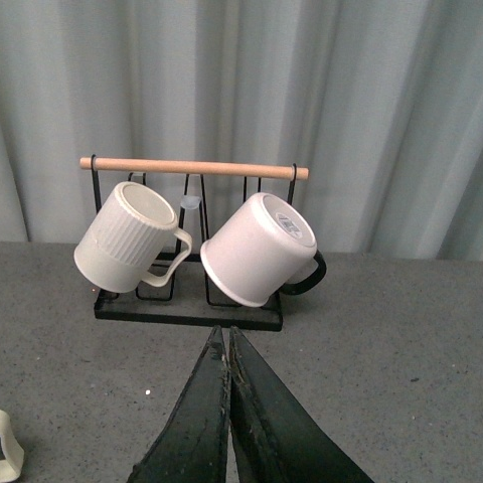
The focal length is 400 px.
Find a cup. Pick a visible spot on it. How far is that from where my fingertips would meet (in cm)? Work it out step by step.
Where the fingertips would meet: pixel (214, 336), depth ≈ 10.0 cm
Cup: pixel (132, 228), depth ≈ 39.5 cm
Ahead = object depth − fingertip depth = 39.5 − 10.0 = 29.5 cm
Right of the fingertips ≈ -5.7 cm
Down from the fingertips ≈ -4.0 cm
Distance = √(ahead² + right² + down²) = √(29.5² + (-5.7)² + (-4.0)²) = 30.3 cm
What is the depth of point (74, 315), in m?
0.494
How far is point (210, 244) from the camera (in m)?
0.430
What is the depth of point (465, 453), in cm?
34.9
